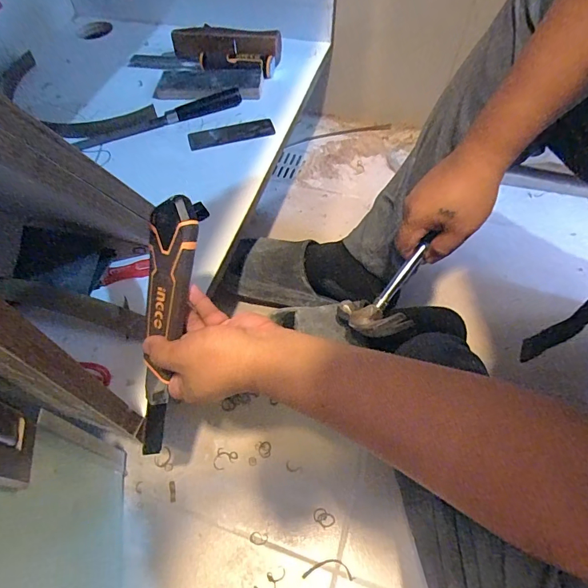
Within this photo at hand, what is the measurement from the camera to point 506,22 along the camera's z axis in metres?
0.488

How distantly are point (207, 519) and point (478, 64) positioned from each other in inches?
25.65

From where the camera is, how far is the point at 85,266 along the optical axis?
0.461 m

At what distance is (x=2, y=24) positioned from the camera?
71.3 cm

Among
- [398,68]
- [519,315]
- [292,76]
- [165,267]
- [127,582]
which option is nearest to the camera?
[165,267]

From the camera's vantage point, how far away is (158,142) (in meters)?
0.643

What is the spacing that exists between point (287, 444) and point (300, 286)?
23.0cm

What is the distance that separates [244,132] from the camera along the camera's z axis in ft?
2.118

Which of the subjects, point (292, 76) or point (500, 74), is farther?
point (292, 76)

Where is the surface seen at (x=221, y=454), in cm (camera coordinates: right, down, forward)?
(-9.9, 21.8, 52.7)

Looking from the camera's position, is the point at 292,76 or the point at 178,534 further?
the point at 292,76

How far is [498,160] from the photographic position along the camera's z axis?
38.8 cm

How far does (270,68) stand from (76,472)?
0.721 meters

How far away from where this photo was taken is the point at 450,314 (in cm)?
54.3

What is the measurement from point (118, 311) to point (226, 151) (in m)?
0.326

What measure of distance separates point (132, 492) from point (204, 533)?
0.110m

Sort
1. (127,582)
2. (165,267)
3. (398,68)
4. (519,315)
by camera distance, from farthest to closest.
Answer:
1. (398,68)
2. (519,315)
3. (127,582)
4. (165,267)

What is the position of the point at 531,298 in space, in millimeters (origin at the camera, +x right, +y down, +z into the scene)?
(380, 8, 666)

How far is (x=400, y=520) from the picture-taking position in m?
0.483

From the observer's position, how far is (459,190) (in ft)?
1.312

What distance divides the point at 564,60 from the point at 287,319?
40.1cm

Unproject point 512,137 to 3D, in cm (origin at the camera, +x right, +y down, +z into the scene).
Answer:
(19.6, -14.1, 37.9)

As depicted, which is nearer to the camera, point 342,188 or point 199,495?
point 199,495
